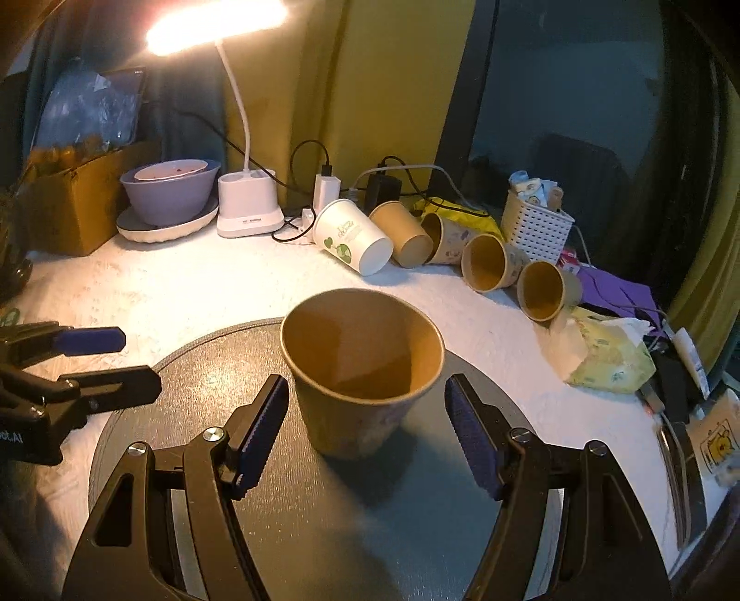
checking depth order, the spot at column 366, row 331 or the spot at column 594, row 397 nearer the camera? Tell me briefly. Going with the spot at column 366, row 331.
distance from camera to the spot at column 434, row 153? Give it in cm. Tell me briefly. Looks like 40.5 cm.
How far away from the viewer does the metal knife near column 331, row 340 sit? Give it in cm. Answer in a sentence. I can't tell, because I don't see any metal knife.
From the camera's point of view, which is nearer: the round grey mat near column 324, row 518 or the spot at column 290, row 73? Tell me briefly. The round grey mat near column 324, row 518, it seems.
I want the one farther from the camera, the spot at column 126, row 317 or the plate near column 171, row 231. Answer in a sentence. The plate near column 171, row 231 is farther.
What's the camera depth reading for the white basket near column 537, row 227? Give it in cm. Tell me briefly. Roughly 36.7 cm from the viewpoint.
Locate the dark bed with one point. I don't see a dark bed.
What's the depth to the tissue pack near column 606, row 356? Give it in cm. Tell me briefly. Roughly 20.0 cm from the viewpoint.
